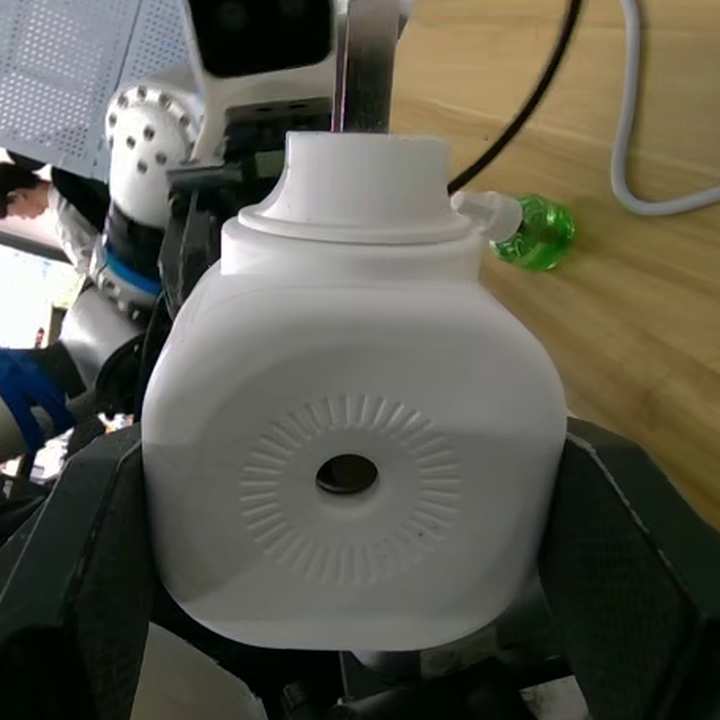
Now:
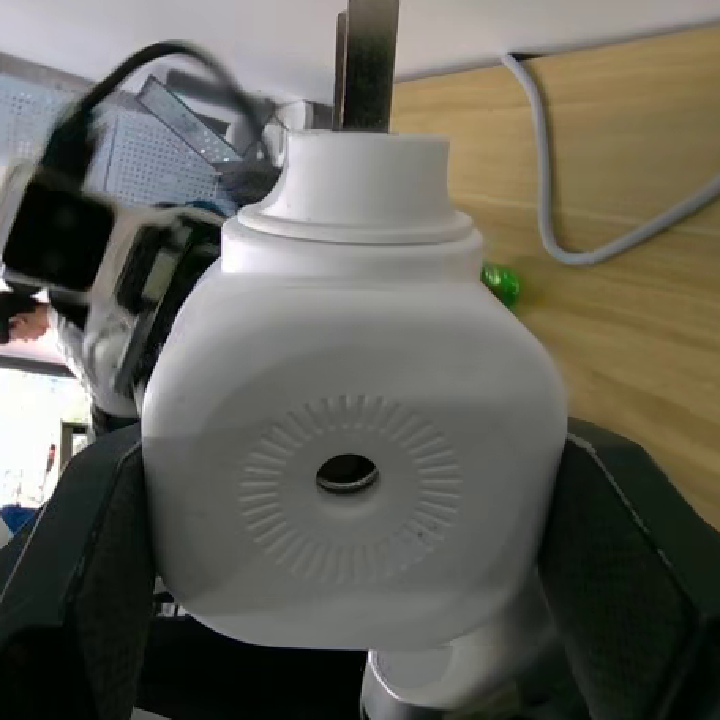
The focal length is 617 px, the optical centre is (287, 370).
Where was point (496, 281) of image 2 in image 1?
[550, 220]
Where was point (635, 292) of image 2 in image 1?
[709, 254]
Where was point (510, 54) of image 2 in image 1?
out of view
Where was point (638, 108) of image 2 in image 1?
out of view
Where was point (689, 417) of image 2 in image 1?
out of view
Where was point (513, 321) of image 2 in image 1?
on the gripper
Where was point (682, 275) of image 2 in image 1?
out of view
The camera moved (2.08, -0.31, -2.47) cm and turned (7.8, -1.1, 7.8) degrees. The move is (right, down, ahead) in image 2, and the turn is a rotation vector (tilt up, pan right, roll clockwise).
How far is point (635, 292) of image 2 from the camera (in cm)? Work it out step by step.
Match in image 1: (709, 254)
Lens distortion: too large to triangulate
Depth by eye ≈ 33.2 cm
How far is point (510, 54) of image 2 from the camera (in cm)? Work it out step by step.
Match in image 1: out of view, so can't triangulate
Depth by eye ≈ 44.5 cm
